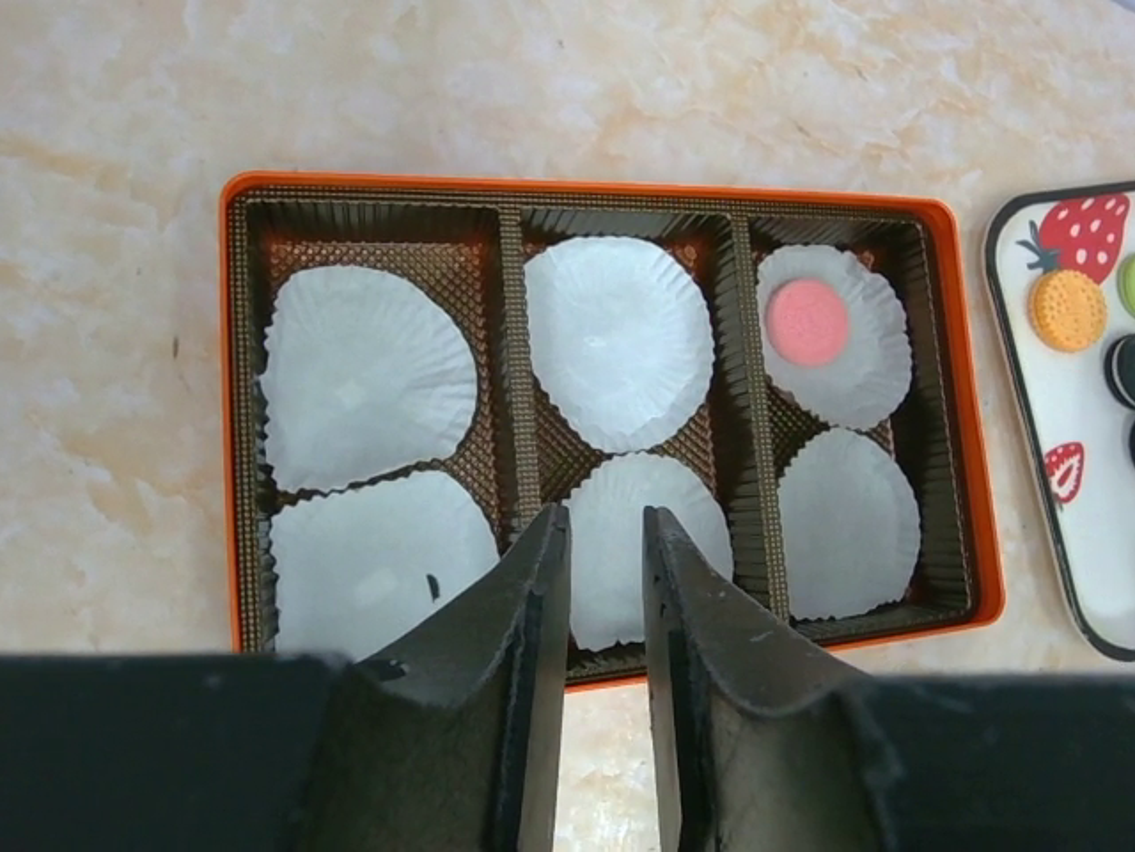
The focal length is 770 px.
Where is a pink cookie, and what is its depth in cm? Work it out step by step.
Location: (804, 311)
Edges: (807, 279), (807, 366)
Apparent size = 366 − 279 = 87 px
Physical size ≈ 4.4 cm
Distance from the camera = focal length × physical size ÷ apparent size = 770 × 4.4 ÷ 87 = 38.9 cm
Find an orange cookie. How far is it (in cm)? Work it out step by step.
Location: (1070, 311)
Edges: (1068, 270), (1068, 352)
Apparent size = 352 − 270 = 82 px
Physical size ≈ 4.8 cm
Distance from the camera = focal length × physical size ÷ apparent size = 770 × 4.8 ÷ 82 = 45.1 cm
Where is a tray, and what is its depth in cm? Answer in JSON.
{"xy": [444, 231], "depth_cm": 33.4}
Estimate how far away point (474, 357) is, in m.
0.343
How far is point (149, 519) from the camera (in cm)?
30.3
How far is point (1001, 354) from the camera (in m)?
0.432
